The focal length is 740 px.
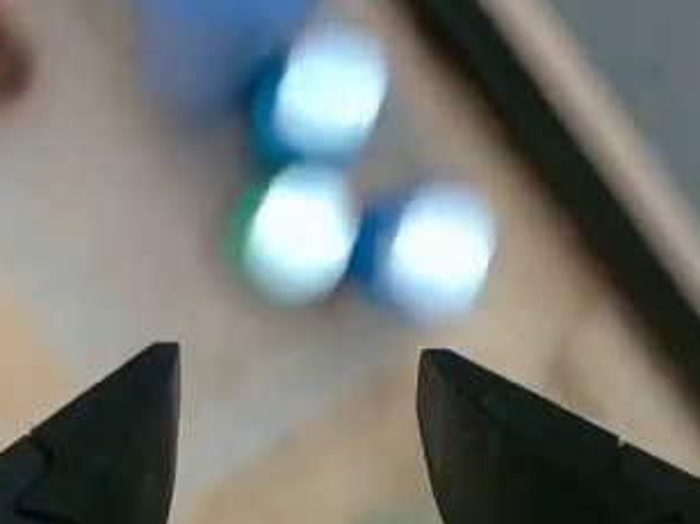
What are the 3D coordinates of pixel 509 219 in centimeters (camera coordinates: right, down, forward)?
(6.3, -1.7, 31.3)

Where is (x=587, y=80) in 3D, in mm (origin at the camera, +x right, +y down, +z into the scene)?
(94, -73, 315)

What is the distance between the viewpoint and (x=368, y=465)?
30.2 cm

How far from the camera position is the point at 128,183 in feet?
0.90

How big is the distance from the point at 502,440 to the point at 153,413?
38mm

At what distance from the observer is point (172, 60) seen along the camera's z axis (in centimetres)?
19.9

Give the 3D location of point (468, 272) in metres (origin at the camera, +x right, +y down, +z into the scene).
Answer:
(0.030, 0.003, 0.198)

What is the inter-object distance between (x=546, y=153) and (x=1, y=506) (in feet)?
0.90

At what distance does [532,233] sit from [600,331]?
5.0 cm

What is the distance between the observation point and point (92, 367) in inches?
10.78

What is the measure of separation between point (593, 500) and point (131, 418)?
0.148 feet

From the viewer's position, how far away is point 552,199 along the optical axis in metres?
0.32

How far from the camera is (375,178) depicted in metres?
0.30

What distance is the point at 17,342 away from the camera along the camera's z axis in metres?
0.27

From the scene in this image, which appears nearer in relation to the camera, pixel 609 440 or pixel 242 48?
pixel 609 440

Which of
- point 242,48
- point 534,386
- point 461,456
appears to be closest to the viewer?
point 461,456

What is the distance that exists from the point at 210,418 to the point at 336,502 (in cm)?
6.1

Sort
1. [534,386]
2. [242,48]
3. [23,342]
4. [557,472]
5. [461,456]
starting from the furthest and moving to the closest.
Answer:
1. [534,386]
2. [23,342]
3. [242,48]
4. [461,456]
5. [557,472]

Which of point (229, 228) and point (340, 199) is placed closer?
point (340, 199)

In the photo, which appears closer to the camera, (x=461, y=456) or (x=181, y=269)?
(x=461, y=456)

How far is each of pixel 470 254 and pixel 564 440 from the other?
12.1cm

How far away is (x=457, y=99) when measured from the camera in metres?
0.31

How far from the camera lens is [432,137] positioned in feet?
1.00
